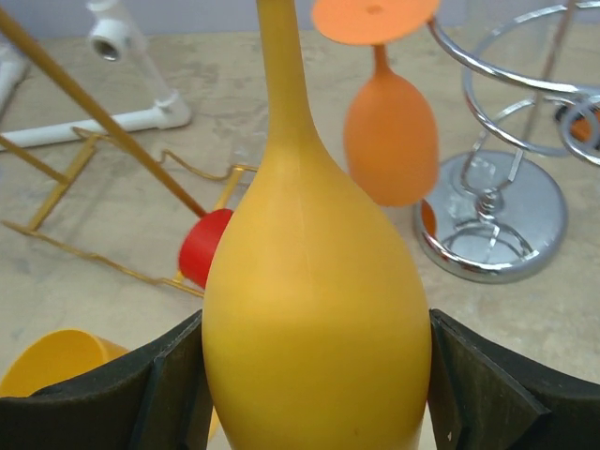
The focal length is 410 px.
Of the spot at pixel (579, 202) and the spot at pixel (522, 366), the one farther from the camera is the spot at pixel (579, 202).
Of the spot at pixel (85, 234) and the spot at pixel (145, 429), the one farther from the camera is the spot at pixel (85, 234).
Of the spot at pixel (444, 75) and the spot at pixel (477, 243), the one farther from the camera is the spot at pixel (444, 75).
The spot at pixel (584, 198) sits 388mm from the camera.
